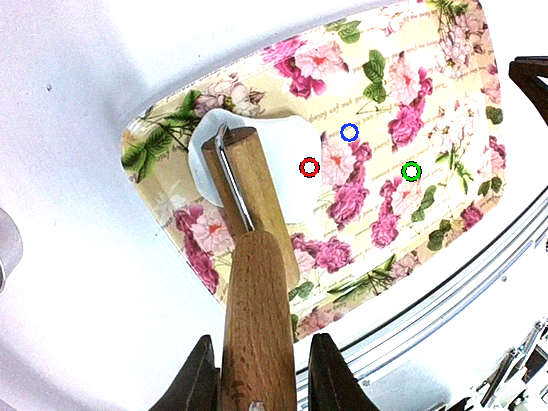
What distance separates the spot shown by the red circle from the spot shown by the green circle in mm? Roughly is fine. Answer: 91 mm
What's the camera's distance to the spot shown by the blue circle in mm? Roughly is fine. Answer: 186 mm
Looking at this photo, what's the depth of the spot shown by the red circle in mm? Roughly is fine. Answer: 183 mm
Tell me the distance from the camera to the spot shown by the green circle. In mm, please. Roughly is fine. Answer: 210 mm
